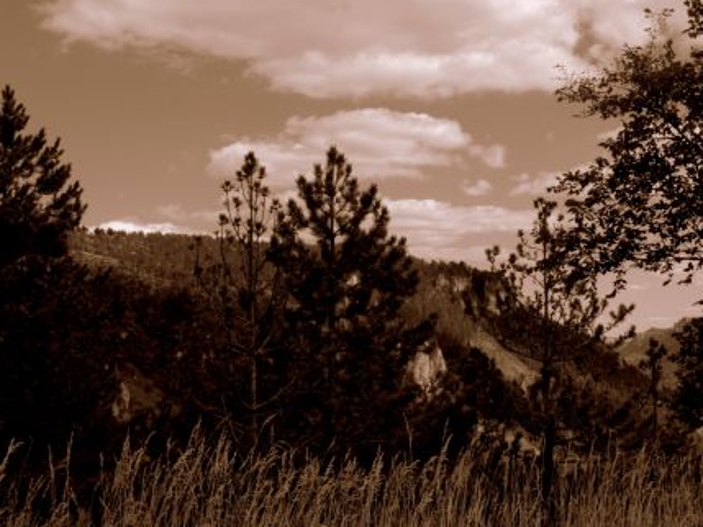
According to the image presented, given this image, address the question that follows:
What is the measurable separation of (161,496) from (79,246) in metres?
77.8

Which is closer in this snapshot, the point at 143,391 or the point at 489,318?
the point at 489,318

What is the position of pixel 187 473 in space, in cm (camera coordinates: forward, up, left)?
(502, -140, 108)

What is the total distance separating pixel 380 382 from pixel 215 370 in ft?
26.8

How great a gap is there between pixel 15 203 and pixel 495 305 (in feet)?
34.8

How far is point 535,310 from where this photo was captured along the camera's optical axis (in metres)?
17.4

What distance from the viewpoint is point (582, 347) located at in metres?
17.0

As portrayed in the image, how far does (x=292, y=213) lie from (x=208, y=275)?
9.13m

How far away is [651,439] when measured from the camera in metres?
19.4

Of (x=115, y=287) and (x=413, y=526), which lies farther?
(x=115, y=287)

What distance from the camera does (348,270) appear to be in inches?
825

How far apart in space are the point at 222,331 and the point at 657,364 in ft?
38.3

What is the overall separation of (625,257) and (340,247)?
31.0 ft

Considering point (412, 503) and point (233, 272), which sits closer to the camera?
point (412, 503)

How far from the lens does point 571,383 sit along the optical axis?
57.6 feet

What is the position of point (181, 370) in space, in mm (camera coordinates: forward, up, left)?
(13767, -1962, 3061)

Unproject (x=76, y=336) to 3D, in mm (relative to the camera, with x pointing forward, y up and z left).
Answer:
(14073, -1344, 4985)

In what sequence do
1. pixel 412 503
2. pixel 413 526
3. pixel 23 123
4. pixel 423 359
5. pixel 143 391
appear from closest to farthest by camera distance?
pixel 413 526
pixel 412 503
pixel 23 123
pixel 143 391
pixel 423 359

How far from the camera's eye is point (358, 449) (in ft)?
51.2

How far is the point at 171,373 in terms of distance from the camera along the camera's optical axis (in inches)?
585

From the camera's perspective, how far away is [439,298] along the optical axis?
2830 inches

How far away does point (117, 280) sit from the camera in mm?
36462

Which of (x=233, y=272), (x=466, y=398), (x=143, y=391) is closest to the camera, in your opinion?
(x=233, y=272)
